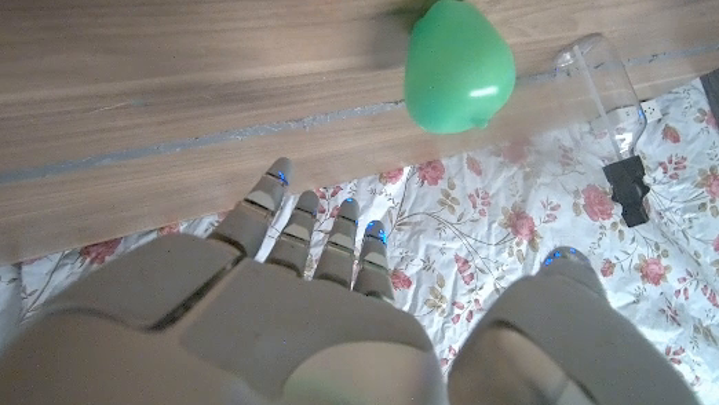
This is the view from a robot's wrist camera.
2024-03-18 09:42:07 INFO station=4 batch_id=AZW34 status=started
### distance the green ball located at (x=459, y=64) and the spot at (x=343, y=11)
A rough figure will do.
7 centimeters

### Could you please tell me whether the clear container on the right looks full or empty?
The clear container looks empty.

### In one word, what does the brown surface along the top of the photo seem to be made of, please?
Wood

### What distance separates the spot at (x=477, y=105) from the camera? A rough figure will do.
19 centimeters

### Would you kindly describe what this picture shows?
A grey robotic hand reaches over a white cloth with a floral print, near a wood-grain surface, a shiny green rounded object and a clear container with a black end.

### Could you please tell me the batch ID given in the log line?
The batch ID is AZW34.

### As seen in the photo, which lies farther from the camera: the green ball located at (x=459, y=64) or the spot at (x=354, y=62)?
the spot at (x=354, y=62)

